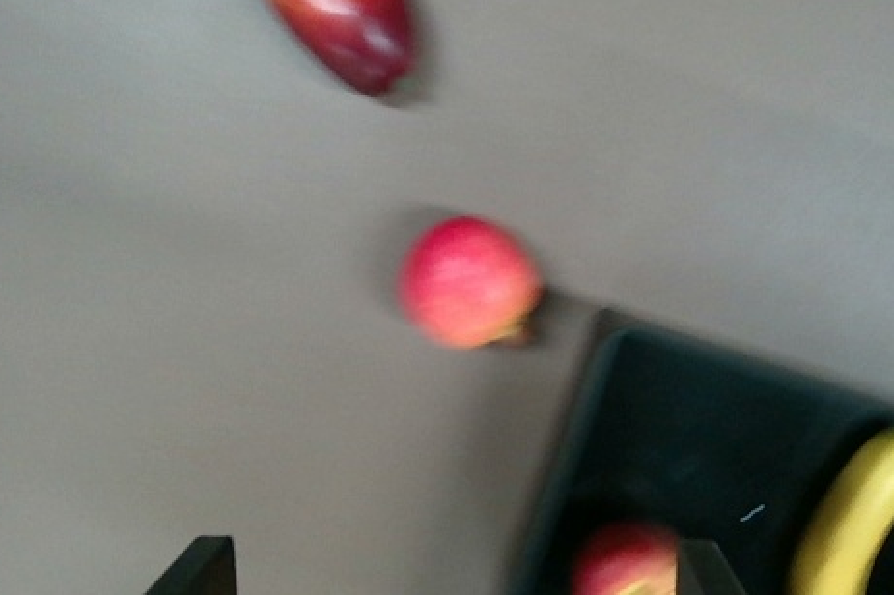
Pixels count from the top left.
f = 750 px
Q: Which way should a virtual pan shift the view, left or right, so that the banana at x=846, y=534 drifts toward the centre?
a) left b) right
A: b
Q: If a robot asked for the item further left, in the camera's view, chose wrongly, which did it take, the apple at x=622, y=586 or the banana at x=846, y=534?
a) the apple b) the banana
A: b
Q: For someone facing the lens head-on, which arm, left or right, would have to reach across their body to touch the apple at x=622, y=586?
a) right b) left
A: a
